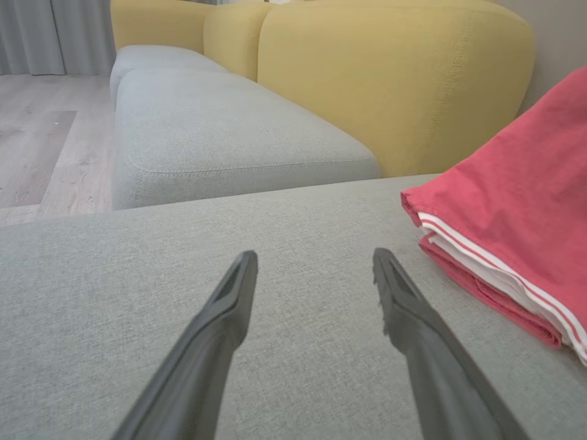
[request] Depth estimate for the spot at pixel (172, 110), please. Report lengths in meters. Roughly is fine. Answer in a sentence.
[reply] The scene depth at the spot at pixel (172, 110) is 0.74 m.
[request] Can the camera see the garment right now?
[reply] yep
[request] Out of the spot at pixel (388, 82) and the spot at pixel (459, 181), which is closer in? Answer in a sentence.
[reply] The nearer to the camera, of the spot at pixel (388, 82) and the spot at pixel (459, 181), is the spot at pixel (459, 181).
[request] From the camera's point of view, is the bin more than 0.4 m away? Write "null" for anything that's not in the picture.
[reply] null
